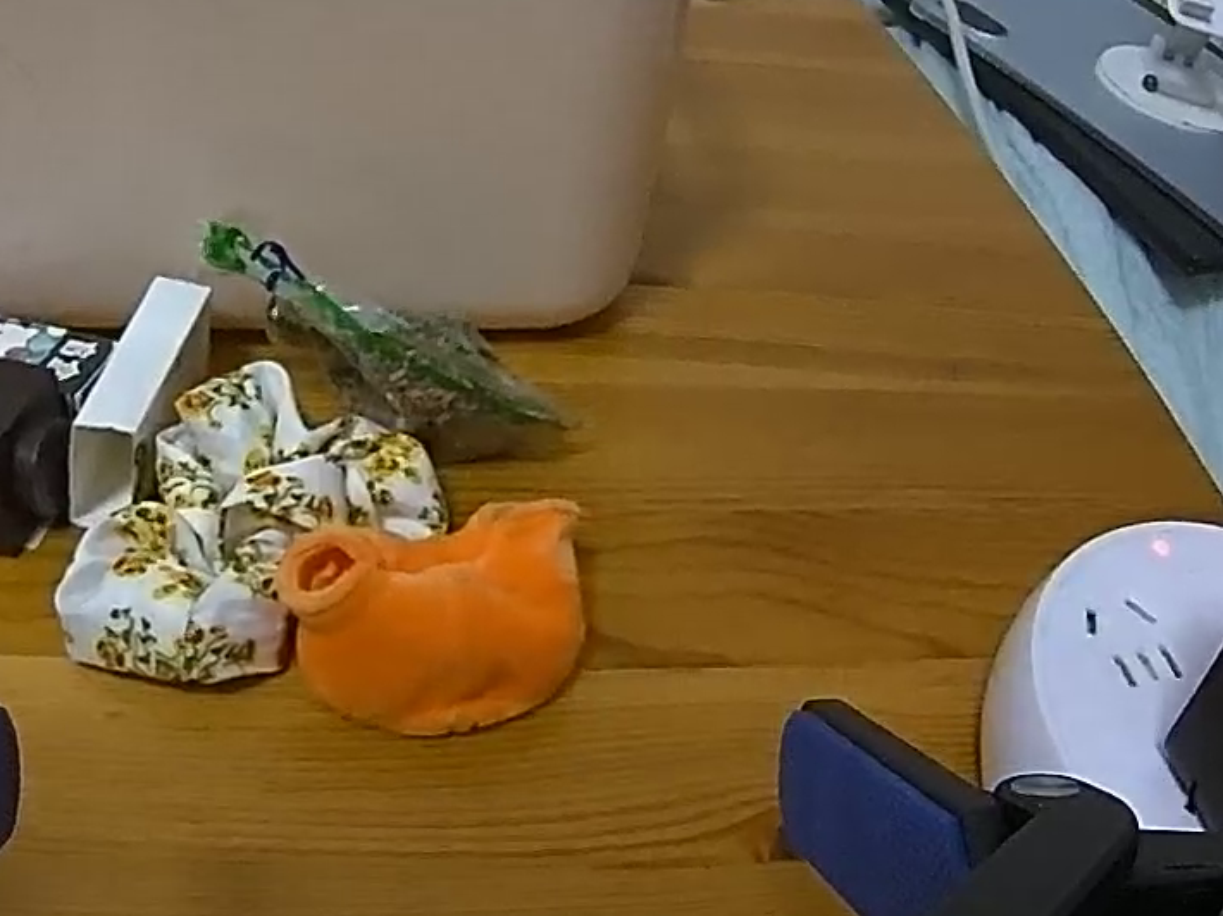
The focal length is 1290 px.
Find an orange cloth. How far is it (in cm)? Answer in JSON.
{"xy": [419, 632], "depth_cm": 24.9}
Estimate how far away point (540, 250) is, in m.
0.335
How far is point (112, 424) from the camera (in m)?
0.281
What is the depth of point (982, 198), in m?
0.449
